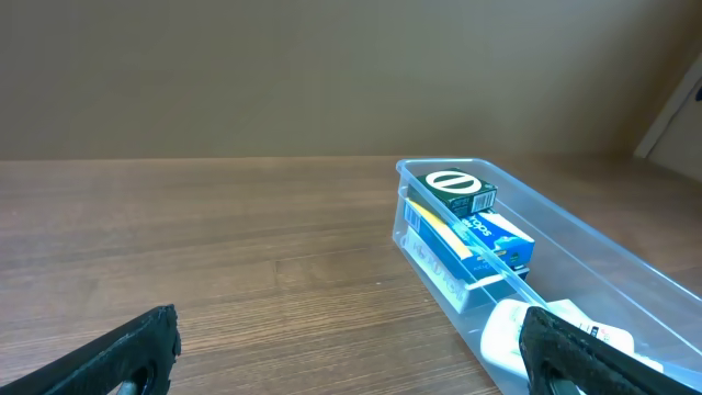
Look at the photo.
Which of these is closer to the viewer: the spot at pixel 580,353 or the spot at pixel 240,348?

The spot at pixel 580,353.

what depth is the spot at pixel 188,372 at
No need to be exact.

261 millimetres.

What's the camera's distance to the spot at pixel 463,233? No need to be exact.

314 millimetres.

